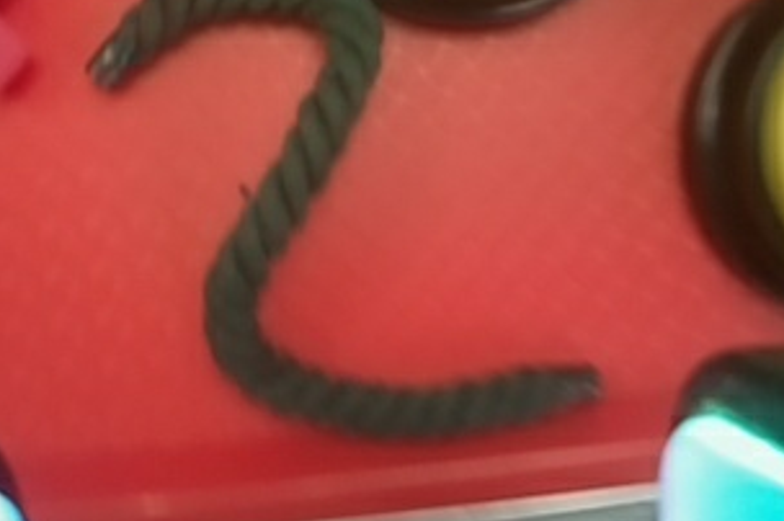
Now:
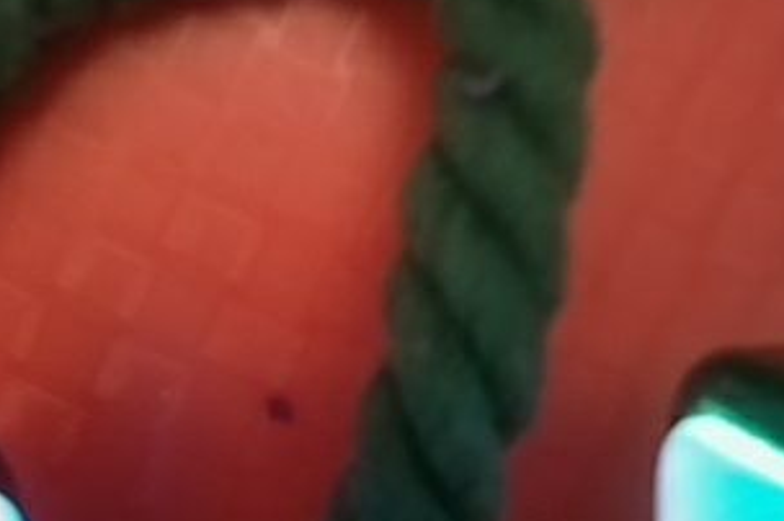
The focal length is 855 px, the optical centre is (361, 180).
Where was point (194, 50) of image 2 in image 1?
[244, 38]
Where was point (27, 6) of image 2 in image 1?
[184, 8]
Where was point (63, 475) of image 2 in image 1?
[152, 196]
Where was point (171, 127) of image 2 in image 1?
[228, 67]
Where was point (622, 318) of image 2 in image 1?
[393, 186]
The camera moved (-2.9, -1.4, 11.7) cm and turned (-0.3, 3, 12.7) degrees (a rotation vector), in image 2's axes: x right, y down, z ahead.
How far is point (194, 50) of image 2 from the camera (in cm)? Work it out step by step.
Match in image 1: (244, 38)
Lens distortion: small
Without the rotation = (244, 38) rotated by (0.3, -3, -12.7) degrees = (169, 67)
Disparity in x = 169 - 194 = -25 px
Pixels from centre = 169 - 361 = -192 px
Depth = (focal length * move right - pixels from centre * move ahead) / disparity = (855 * (-2.9) - (-192) * 11.7) / (-25) = (-2479.5 - (-2246.4)) / (-25) = -233.1 / (-25) = 9.3 cm
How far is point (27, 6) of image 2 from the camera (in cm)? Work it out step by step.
Match in image 1: (184, 8)
Lens distortion: small
Without the rotation = (184, 8) rotated by (0.3, -3, -12.7) degrees = (102, 50)
Disparity in x = 102 - 27 = 75 px
Pixels from centre = 102 - 361 = -259 px
Depth = (focal length * move right - pixels from centre * move ahead) / disparity = (855 * (-2.9) - (-259) * 11.7) / 75 = (-2479.5 - (-3030.3)) / 75 = 550.8 / 75 = 7.3 cm
